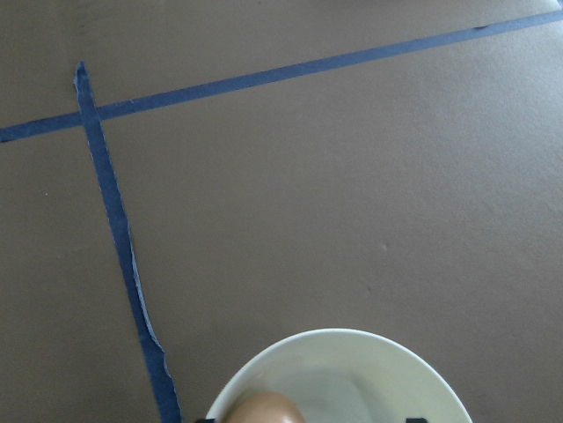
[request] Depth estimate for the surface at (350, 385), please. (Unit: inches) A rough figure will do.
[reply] The depth is 8 inches.
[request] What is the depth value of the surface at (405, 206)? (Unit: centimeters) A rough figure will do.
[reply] Looks like 26 centimeters.
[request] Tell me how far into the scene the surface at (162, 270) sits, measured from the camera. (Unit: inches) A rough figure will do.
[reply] It's about 9 inches away.
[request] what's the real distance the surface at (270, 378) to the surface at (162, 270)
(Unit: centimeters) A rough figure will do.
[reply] Around 8 centimeters.
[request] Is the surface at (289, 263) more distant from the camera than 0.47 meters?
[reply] no
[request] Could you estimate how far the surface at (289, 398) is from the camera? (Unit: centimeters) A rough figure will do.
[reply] It's 20 centimeters away.
